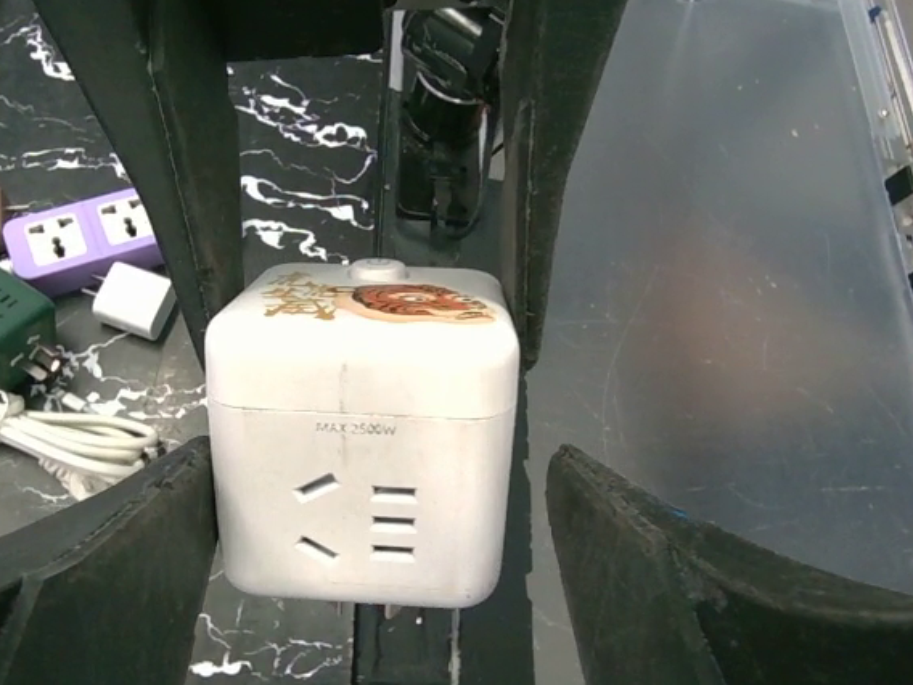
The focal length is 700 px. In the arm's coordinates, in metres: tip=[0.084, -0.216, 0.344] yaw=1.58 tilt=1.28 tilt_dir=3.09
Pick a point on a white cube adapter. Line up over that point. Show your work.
White cube adapter: pixel (362, 351)
Where the gripper would land: (382, 455)
Error right in the image: about -0.011 m
Error up in the image: about 0.007 m
Image right, in the arm's axes = (cos(yaw), sin(yaw)) = (cos(1.58), sin(1.58)) = (-0.009, 1.000)
Image up, in the arm's axes = (-sin(yaw), cos(yaw)) = (-1.000, -0.009)
Move = error right * image right + error up * image up = -0.011 * (-0.009, 1.000) + 0.007 * (-1.000, -0.009) = (-0.007, -0.011) m
Goal = tip + move = (0.084, -0.216) + (-0.007, -0.011) = (0.077, -0.227) m
Length of the move = sqrt((-0.007)^2 + (-0.011)^2) = 0.013 m
Lined up before the move (within 0.02 m)? 0.013 < 0.02, so yes
